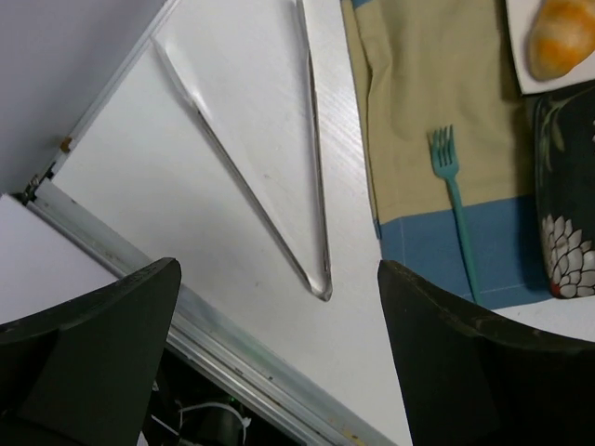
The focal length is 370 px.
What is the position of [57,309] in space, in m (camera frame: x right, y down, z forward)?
(-0.060, 0.021, 0.093)

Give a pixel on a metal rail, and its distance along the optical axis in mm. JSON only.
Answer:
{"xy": [243, 357], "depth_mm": 373}

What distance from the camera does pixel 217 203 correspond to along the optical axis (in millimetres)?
346

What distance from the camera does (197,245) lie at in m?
0.353

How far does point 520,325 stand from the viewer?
81mm

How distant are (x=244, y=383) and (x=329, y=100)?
0.292 metres

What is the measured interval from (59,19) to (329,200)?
259 mm

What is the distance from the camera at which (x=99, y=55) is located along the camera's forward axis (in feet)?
1.058

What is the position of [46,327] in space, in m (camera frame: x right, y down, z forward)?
(-0.053, 0.022, 0.078)

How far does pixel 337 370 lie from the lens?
374 millimetres

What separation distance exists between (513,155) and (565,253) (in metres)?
0.105

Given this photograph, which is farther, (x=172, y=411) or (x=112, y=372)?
(x=172, y=411)

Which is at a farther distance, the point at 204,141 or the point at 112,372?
the point at 204,141

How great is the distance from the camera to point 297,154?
1.112 feet

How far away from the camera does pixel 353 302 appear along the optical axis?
1.188ft

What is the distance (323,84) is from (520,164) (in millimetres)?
196

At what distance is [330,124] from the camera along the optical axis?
1.097 feet
